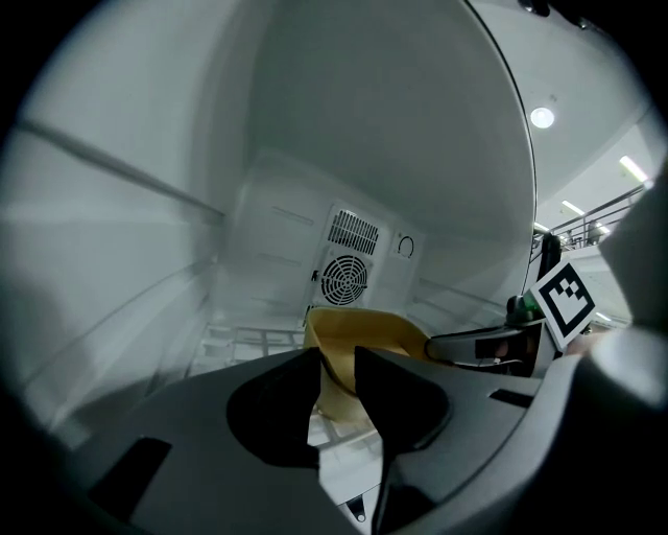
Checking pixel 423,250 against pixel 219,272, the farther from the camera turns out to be pixel 423,250.
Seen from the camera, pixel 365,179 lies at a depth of 18.8 centimeters.
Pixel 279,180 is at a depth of 17.6 centimeters.
